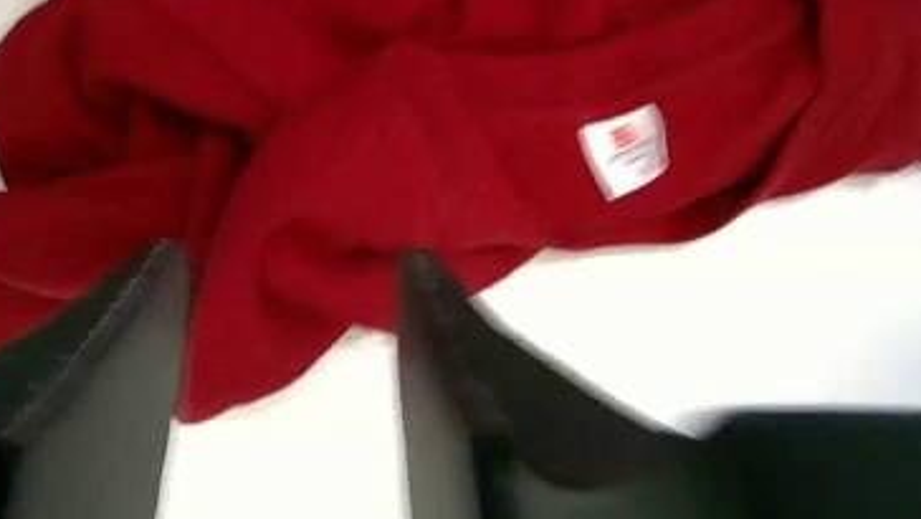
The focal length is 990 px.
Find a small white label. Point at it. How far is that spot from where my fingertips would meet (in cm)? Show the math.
Where the fingertips would meet: at (285, 265), depth ≈ 14.9 cm
Small white label: at (626, 148), depth ≈ 30.8 cm
Forward = object depth - fingertip depth = 30.8 - 14.9 = 15.9 cm
Right of the fingertips ≈ 10.0 cm
Down from the fingertips ≈ -1.8 cm
Straight-line distance = √(forward² + right² + down²) = √(15.9² + 10.0² + (-1.8)²) = 18.9 cm
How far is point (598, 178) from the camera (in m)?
0.304
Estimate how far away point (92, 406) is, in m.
0.094
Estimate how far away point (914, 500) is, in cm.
3.3
